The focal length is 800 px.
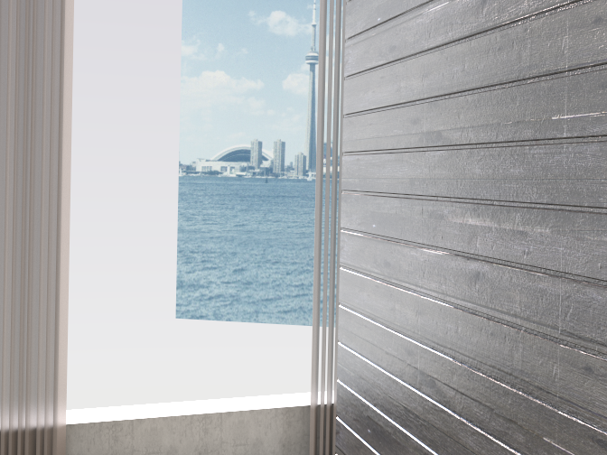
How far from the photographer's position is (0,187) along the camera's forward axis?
2.83 m

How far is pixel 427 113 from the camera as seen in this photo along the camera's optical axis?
6.69ft

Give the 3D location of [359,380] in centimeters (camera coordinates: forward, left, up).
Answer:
(251, -18, -48)

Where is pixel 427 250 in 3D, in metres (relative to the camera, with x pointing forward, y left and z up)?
(2.04, -0.32, -0.06)

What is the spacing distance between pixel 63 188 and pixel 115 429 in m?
0.92

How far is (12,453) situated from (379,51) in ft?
6.15

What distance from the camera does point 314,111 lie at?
32.4m

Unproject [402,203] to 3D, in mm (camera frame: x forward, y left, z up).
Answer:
(2195, -273, 66)

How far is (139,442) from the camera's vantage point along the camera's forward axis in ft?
10.1

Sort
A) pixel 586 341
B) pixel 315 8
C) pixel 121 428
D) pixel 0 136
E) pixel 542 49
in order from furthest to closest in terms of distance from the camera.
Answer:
pixel 315 8 > pixel 121 428 > pixel 0 136 > pixel 542 49 > pixel 586 341

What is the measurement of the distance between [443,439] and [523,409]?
0.39 m

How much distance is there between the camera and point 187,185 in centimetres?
3386

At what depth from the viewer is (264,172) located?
33040 mm

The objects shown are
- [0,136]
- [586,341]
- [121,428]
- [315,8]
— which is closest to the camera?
[586,341]

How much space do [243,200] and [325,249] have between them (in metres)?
30.3

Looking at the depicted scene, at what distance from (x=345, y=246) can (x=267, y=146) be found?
30.5 metres

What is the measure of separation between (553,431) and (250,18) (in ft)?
107

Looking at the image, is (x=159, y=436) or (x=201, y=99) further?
(x=201, y=99)

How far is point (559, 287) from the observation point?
1489 millimetres

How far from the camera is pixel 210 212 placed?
33.7m

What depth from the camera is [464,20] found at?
184 cm

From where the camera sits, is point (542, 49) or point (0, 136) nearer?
point (542, 49)
